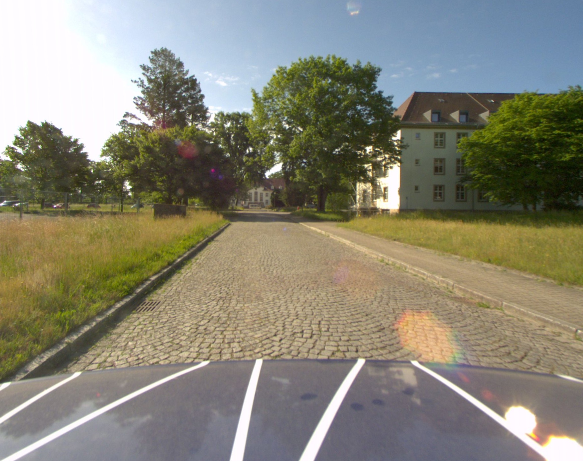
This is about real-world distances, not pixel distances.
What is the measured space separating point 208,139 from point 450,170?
31621 millimetres

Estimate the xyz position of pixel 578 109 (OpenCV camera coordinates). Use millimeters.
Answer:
(26062, -11237, 30142)

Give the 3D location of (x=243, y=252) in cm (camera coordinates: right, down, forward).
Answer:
(-180, 78, 1076)

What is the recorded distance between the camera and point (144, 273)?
21.3 feet

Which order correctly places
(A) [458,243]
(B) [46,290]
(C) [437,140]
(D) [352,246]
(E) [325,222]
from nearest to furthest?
(B) [46,290]
(A) [458,243]
(D) [352,246]
(E) [325,222]
(C) [437,140]

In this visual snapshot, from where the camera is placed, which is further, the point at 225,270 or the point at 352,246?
the point at 352,246

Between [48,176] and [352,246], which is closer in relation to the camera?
[352,246]

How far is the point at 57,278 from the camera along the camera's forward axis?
475cm

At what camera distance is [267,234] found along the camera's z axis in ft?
53.6

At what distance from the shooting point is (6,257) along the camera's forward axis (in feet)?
18.3

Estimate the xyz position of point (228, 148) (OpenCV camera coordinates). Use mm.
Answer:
(-16800, -21368, 76586)

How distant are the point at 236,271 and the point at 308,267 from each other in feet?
6.52

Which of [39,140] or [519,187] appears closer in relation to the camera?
[519,187]

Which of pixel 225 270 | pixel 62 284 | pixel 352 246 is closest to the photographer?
pixel 62 284

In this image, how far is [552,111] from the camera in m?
30.0

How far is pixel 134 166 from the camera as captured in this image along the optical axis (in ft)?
106

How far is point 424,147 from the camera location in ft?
134

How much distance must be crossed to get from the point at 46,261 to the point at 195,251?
543 cm

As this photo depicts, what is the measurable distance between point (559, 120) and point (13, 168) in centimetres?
5981

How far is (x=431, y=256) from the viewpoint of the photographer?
1039 centimetres

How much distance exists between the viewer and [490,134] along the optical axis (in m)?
33.4

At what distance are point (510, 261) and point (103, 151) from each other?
41.2m

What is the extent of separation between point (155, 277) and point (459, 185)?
39985 mm
